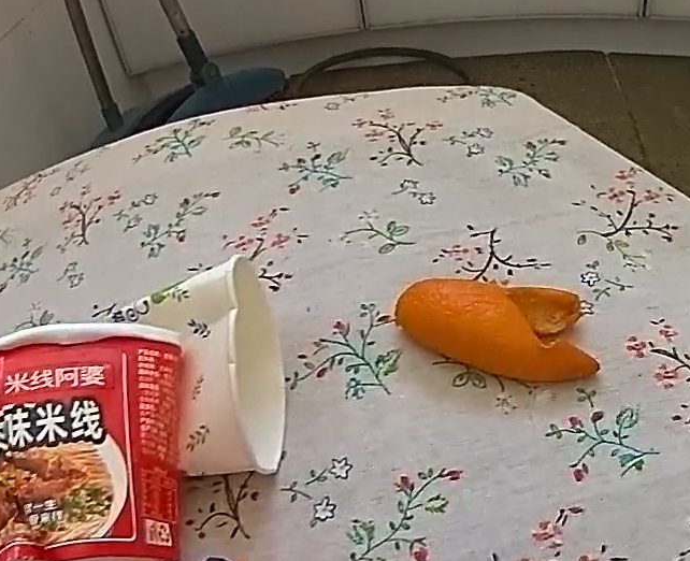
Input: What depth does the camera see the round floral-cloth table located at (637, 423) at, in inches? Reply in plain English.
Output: The round floral-cloth table located at (637, 423) sits 9.3 inches from the camera.
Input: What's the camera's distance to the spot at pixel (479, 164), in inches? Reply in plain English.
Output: The spot at pixel (479, 164) has a depth from the camera of 14.1 inches.
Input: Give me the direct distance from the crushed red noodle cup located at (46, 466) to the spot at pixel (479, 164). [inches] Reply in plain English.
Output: The crushed red noodle cup located at (46, 466) and the spot at pixel (479, 164) are 10.4 inches apart.
